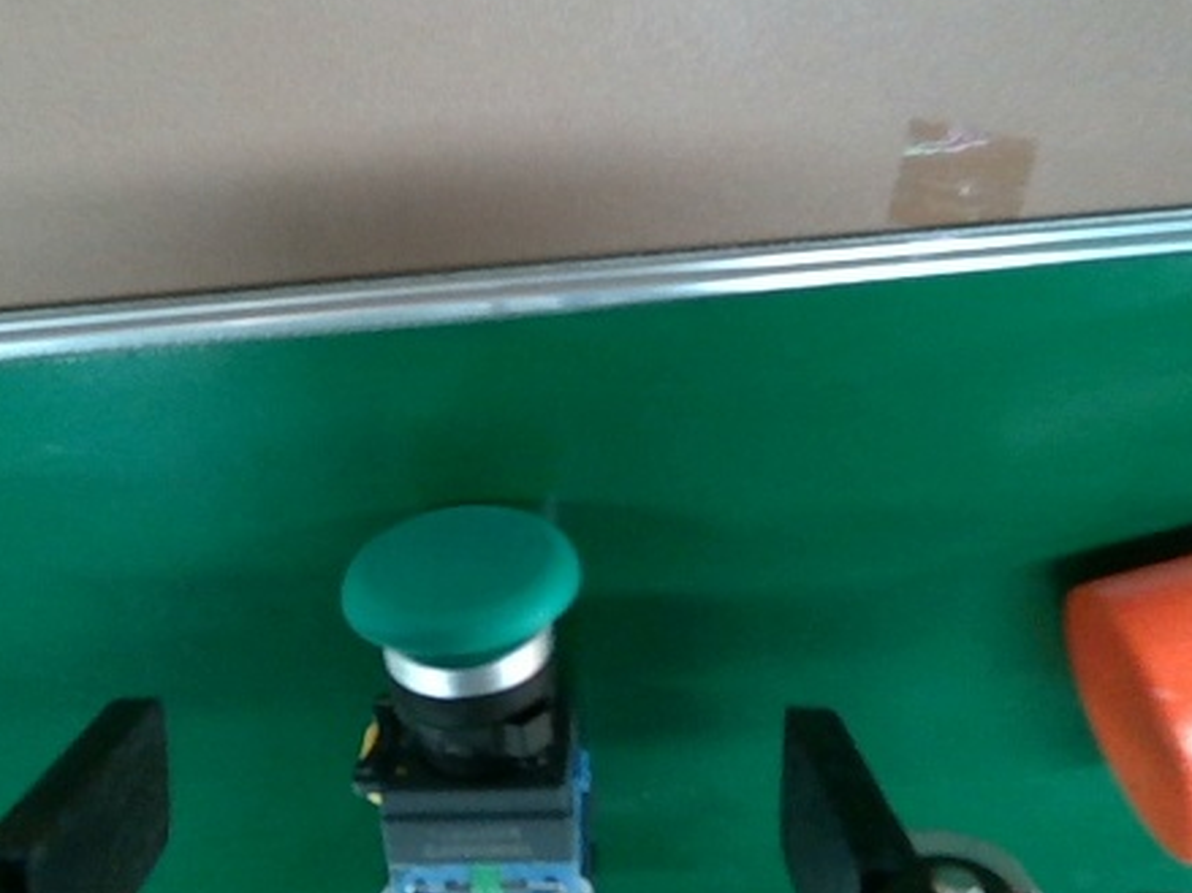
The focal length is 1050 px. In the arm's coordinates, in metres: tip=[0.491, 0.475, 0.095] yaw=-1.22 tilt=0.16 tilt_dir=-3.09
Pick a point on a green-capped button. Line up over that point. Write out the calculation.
Green-capped button: pixel (465, 742)
Going straight down, the gripper lands at: (488, 705)
Error right in the picture ≈ -0.004 m
Error up in the picture ≈ -0.007 m
Picture right, in the arm's axes = (cos(yaw), sin(yaw)) = (cos(-1.22), sin(-1.22)) = (0.344, -0.939)
Picture up, in the arm's axes = (-sin(yaw), cos(yaw)) = (0.939, 0.344)
Move = error right · picture right + error up · picture up = -0.004 · (0.344, -0.939) + (-0.007) · (0.939, 0.344) = (-0.008, 0.001) m
Target = tip + move = (0.491, 0.475) + (-0.008, 0.001) = (0.483, 0.476) m
Length of the move = √((-0.008)² + 0.001²) = 0.008 m
Lined up to begin with (within 0.02 m)? 0.008 < 0.02, so yes
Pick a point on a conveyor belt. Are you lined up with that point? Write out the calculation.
Conveyor belt: pixel (900, 430)
Going straight down, the gripper lands at: (488, 705)
Error right in the picture ≈ 0.070 m
Error up in the picture ≈ 0.039 m
Picture right, in the arm's axes = (cos(yaw), sin(yaw)) = (cos(-1.22), sin(-1.22)) = (0.344, -0.939)
Picture up, in the arm's axes = (-sin(yaw), cos(yaw)) = (0.939, 0.344)
Move = error right · picture right + error up · picture up = 0.070 · (0.344, -0.939) + 0.039 · (0.939, 0.344) = (0.061, -0.052) m
Target = tip + move = (0.491, 0.475) + (0.061, -0.052) = (0.552, 0.423) m
Length of the move = √(0.061² + (-0.052)²) = 0.080 m
Lined up (within 0.02 m)? 0.080 ≥ 0.02, so no
